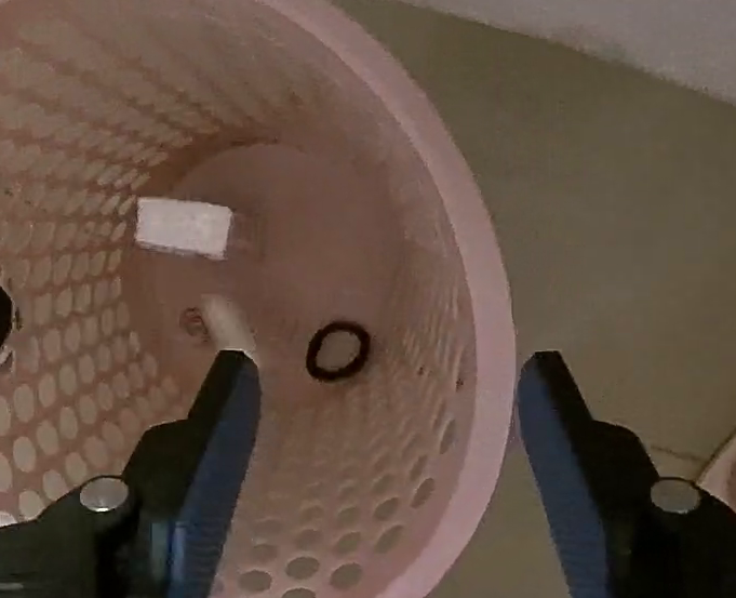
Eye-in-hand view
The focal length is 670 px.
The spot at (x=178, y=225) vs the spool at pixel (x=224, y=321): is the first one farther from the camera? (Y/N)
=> N
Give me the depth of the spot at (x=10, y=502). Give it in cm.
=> 24.4 centimetres
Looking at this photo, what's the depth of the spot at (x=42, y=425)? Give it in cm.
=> 28.7 centimetres
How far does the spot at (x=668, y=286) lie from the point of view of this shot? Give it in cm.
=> 37.9 centimetres
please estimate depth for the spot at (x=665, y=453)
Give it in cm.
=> 40.0 centimetres
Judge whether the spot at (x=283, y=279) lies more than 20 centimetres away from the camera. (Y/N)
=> Y
